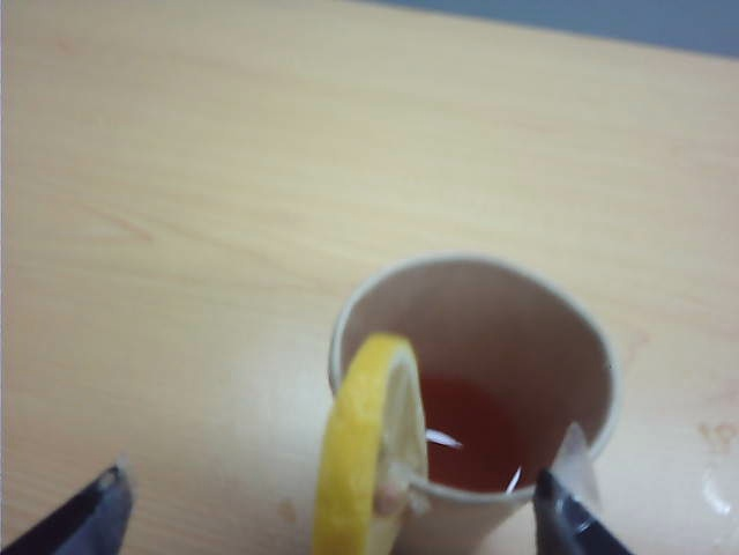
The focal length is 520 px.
If the paper cup @ <475, 378> were picked up and set down right beside the lemon slice @ <366, 444>, would it have moved mostly toward the camera or away from the camera? toward the camera
If they were exactly equal in size, which would fill less of the frame: the paper cup @ <475, 378> or the lemon slice @ <366, 444>? the paper cup
